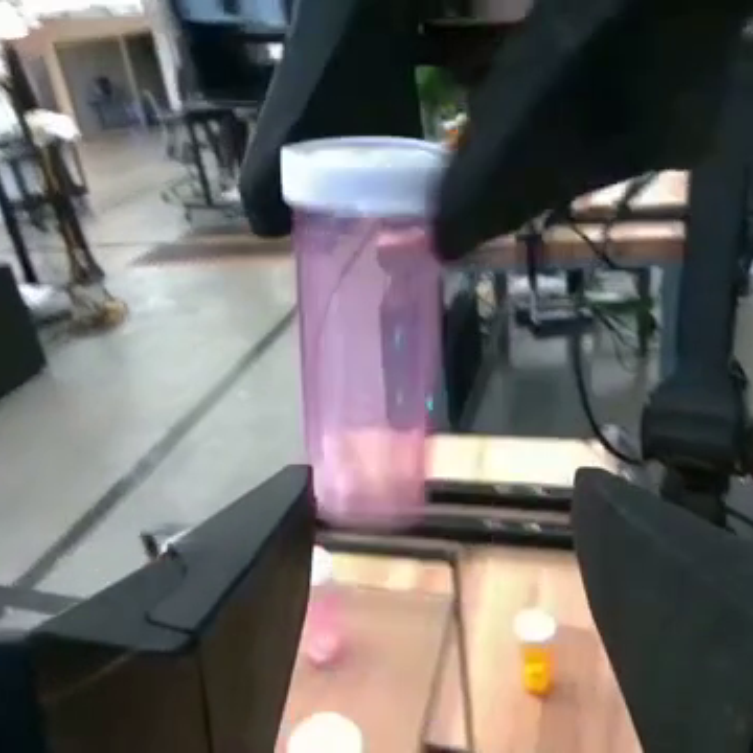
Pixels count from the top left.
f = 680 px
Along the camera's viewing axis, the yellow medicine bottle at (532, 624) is forty-eight centimetres out.
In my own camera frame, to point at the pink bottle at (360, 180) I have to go up.
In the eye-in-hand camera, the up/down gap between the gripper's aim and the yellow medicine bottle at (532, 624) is twenty-seven centimetres down.
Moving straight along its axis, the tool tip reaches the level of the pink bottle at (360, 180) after one centimetre.
